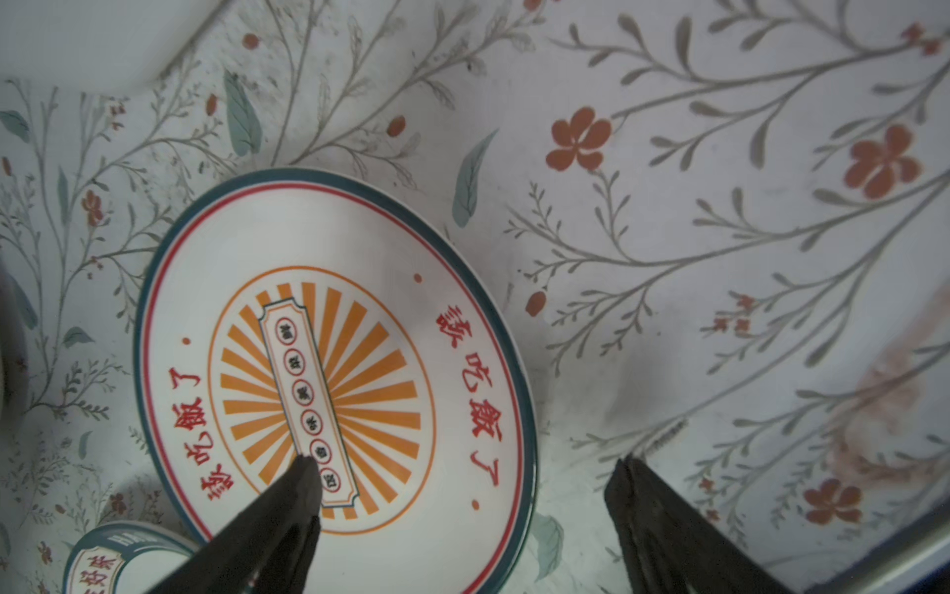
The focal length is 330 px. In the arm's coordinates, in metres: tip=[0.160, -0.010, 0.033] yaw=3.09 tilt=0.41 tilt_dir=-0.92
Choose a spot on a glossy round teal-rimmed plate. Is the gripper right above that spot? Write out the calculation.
Glossy round teal-rimmed plate: at (324, 341)
Where the gripper would land: (492, 430)
Error right in the picture ~ -0.072 m
Error up in the picture ~ 0.024 m
Picture right, in the arm's axes = (cos(yaw), sin(yaw)) = (cos(3.09), sin(3.09)) = (-0.999, 0.052)
Picture up, in the arm's axes = (-sin(yaw), cos(yaw)) = (-0.052, -0.999)
Move = error right * picture right + error up * picture up = -0.072 * (-0.999, 0.052) + 0.024 * (-0.052, -0.999) = (0.071, -0.028) m
New position = tip + move = (0.160, -0.010) + (0.071, -0.028) = (0.231, -0.038) m
Length of the move = sqrt(0.071**2 + (-0.028)**2) = 0.076 m
Lined up (within 0.02 m)? 0.076 >= 0.02, so no
